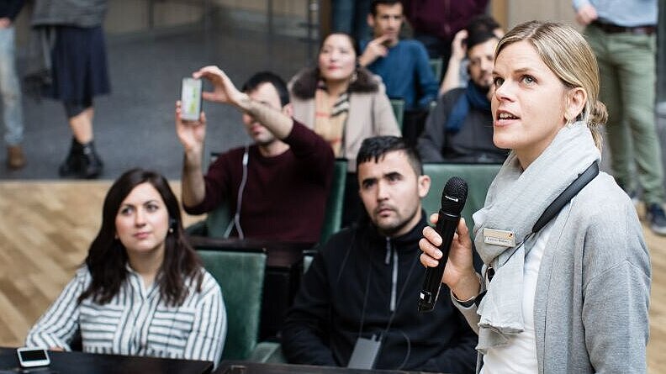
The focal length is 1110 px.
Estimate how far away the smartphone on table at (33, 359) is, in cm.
280.7
